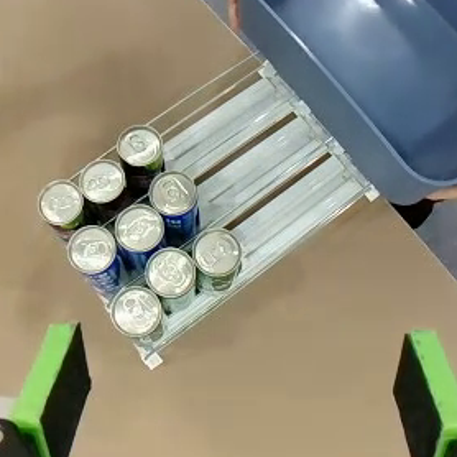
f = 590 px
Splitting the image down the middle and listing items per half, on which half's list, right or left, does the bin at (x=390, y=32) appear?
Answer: right
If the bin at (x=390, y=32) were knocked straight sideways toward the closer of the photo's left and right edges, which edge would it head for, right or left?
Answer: right
